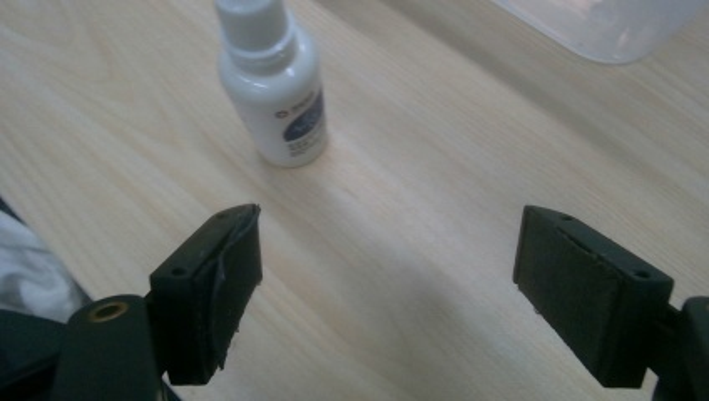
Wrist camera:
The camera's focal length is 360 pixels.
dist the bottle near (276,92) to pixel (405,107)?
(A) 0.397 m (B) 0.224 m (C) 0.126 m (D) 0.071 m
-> D
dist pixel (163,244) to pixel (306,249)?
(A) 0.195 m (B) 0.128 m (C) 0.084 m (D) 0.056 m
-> D
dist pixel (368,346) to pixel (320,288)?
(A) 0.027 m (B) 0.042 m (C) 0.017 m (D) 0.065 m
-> A
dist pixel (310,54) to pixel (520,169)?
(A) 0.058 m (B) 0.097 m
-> B
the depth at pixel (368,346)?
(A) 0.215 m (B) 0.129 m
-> B
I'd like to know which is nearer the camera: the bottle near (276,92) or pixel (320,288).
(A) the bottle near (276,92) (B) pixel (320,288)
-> A
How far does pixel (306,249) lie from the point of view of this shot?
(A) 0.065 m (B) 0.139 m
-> B
